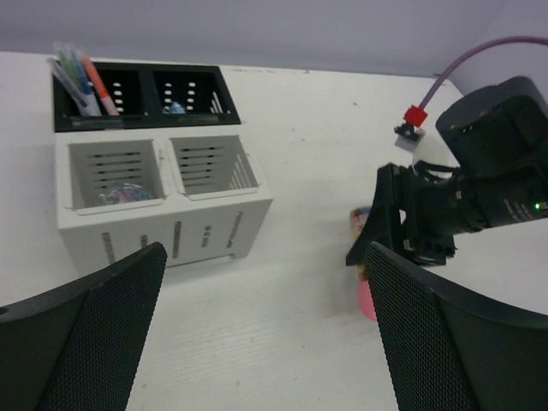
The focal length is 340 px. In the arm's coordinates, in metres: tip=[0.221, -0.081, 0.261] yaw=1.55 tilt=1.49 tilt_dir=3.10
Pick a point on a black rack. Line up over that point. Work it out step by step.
Black rack: pixel (141, 89)
Going straight down, the gripper lands at: (205, 375)
Offset right in the image ≈ -0.115 m
Offset up in the image ≈ 0.259 m
Image right, in the arm's axes = (cos(yaw), sin(yaw)) = (cos(1.55), sin(1.55)) = (0.021, 1.000)
Image up, in the arm's axes = (-sin(yaw), cos(yaw)) = (-1.000, 0.021)
Move = offset right × image right + offset up × image up = -0.115 × (0.021, 1.000) + 0.259 × (-1.000, 0.021) = (-0.261, -0.110) m
Target = tip + move = (0.221, -0.081) + (-0.261, -0.110) = (-0.040, -0.191) m
Length of the move = √((-0.261)² + (-0.110)²) = 0.283 m
Lined up to begin with (within 0.02 m)? 0.283 ≥ 0.02, so no
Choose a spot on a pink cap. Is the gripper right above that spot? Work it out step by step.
Pink cap: pixel (362, 290)
Going straight down, the gripper lands at: (205, 375)
Offset right in the image ≈ 0.155 m
Offset up in the image ≈ 0.078 m
Image right, in the arm's axes = (cos(yaw), sin(yaw)) = (cos(1.55), sin(1.55)) = (0.021, 1.000)
Image up, in the arm's axes = (-sin(yaw), cos(yaw)) = (-1.000, 0.021)
Move = offset right × image right + offset up × image up = 0.155 × (0.021, 1.000) + 0.078 × (-1.000, 0.021) = (-0.075, 0.157) m
Target = tip + move = (0.221, -0.081) + (-0.075, 0.157) = (0.146, 0.076) m
Length of the move = √((-0.075)² + 0.157²) = 0.174 m
Lined up (within 0.02 m)? 0.174 ≥ 0.02, so no
